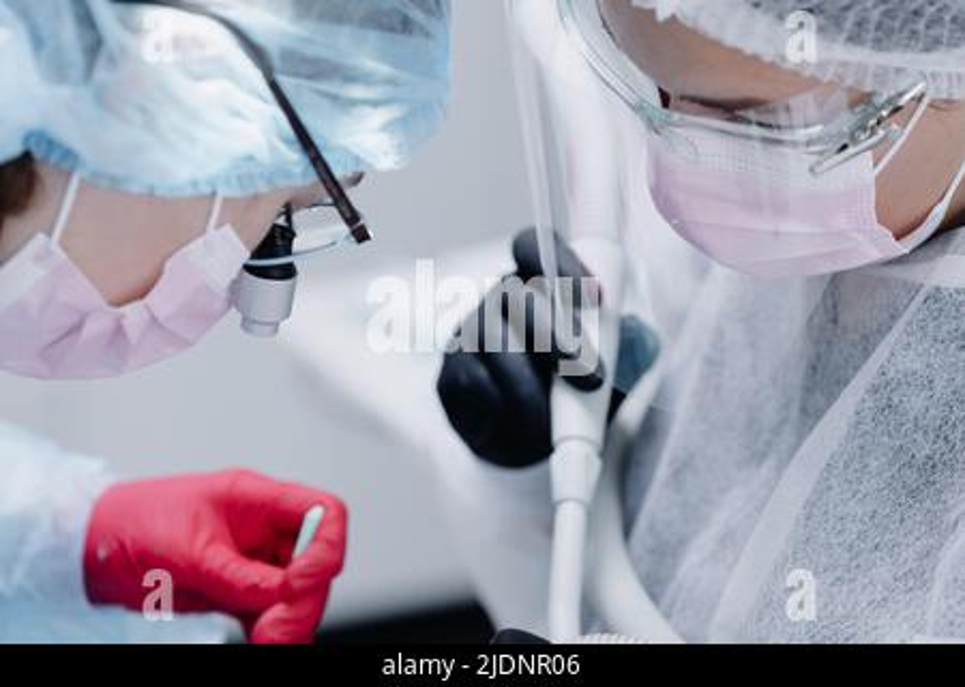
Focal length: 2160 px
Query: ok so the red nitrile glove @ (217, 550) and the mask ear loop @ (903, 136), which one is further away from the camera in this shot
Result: red nitrile glove
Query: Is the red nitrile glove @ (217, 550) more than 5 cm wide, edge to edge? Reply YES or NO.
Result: YES.
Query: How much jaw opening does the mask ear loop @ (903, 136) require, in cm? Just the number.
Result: 0.4
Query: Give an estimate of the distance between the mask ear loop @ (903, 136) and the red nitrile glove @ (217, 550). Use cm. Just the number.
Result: 45.8
